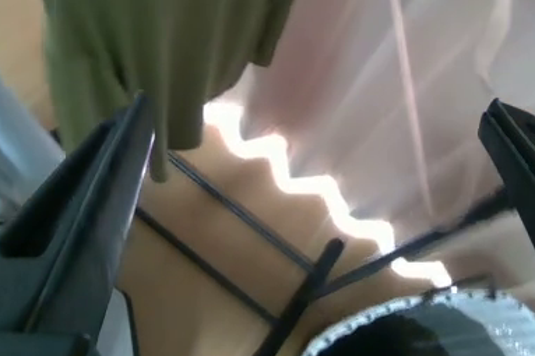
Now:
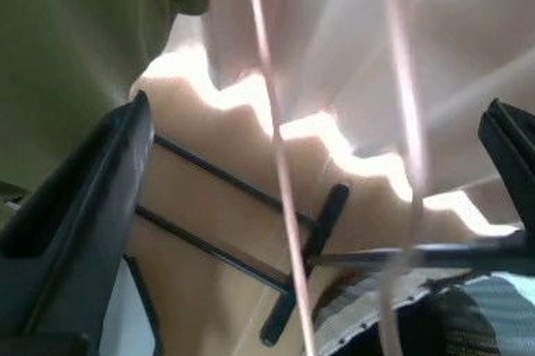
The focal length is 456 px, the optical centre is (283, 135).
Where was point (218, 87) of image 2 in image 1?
[245, 137]
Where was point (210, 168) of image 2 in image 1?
[226, 204]
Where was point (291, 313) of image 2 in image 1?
[280, 346]
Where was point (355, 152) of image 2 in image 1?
[352, 213]
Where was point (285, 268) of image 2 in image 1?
[279, 306]
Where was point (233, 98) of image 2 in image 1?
[255, 150]
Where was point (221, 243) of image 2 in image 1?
[225, 273]
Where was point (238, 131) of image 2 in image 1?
[254, 180]
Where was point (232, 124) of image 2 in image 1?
[251, 171]
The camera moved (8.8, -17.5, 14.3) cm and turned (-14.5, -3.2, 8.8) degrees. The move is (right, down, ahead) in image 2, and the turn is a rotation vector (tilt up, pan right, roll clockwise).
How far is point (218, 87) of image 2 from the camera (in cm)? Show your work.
In image 1: (245, 137)
Lens distortion: small
Without the rotation = (245, 137) rotated by (14.5, 3.2, -8.8) degrees = (262, 24)
Disparity in y = 24 - 87 = -63 px
Pixels from centre = 24 - 135 = -111 px
Depth = (focal length * move down - pixels from centre * move ahead) / disparity = (456 * (-17.5) - (-111) * 14.3) / (-63) = (-7980 - (-1587.3)) / (-63) = -6392.7 / (-63) = 101.5 cm
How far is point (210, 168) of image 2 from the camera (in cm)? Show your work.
In image 1: (226, 204)
Lens distortion: small
Without the rotation = (226, 204) rotated by (14.5, 3.2, -8.8) degrees = (254, 94)
Disparity in y = 94 - 168 = -74 px
Pixels from centre = 94 - 135 = -41 px
Depth = (focal length * move down - pixels from centre * move ahead) / disparity = (456 * (-17.5) - (-41) * 14.3) / (-74) = (-7980 - (-586.3)) / (-74) = -7393.7 / (-74) = 99.9 cm
